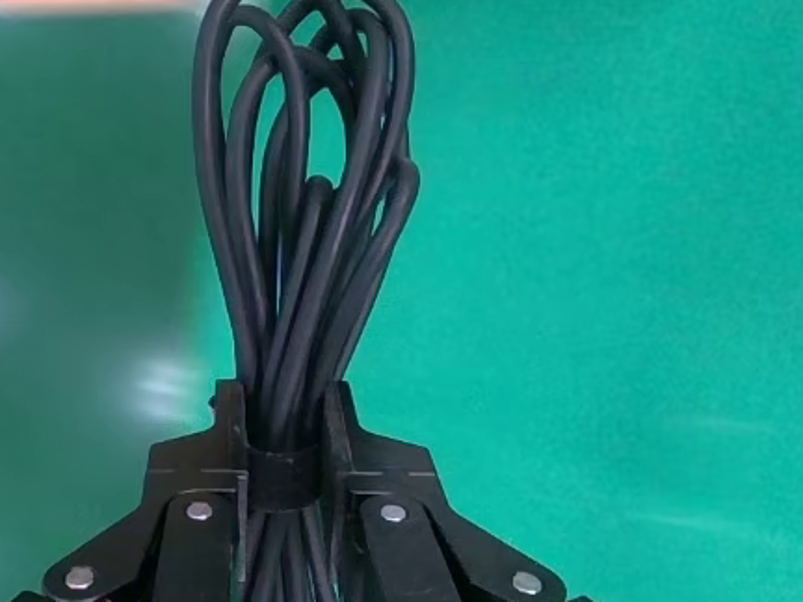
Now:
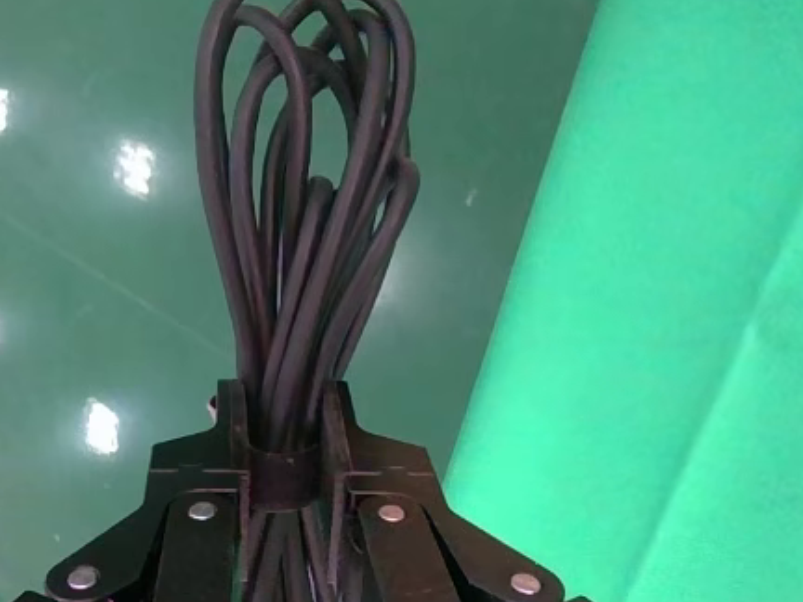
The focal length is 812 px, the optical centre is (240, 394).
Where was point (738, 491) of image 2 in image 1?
hidden
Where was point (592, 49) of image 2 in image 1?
hidden
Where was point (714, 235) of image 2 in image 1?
hidden
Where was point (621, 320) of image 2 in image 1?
hidden
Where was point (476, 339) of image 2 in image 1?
hidden
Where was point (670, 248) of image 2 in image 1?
hidden
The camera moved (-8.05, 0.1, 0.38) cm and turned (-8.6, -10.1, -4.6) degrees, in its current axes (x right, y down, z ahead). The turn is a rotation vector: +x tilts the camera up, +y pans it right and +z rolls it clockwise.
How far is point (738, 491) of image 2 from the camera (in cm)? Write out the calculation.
Match in image 1: hidden, so can't triangulate
Depth by eye ≈ 37.2 cm
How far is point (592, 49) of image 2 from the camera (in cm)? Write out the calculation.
Match in image 1: hidden, so can't triangulate
Depth by eye ≈ 37.5 cm
